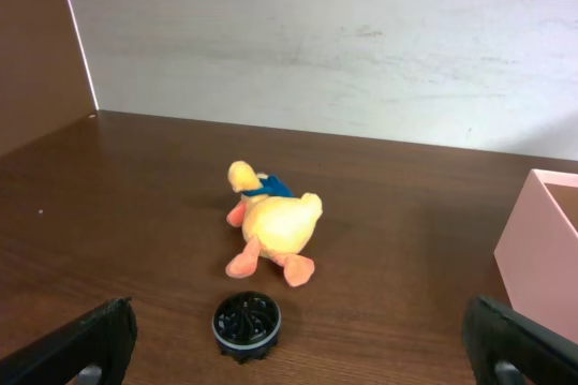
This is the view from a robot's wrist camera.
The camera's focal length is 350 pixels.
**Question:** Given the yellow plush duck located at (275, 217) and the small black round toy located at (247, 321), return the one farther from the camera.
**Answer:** yellow plush duck

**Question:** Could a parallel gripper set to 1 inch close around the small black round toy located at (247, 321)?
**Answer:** no

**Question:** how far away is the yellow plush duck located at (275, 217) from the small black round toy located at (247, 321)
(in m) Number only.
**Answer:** 0.10

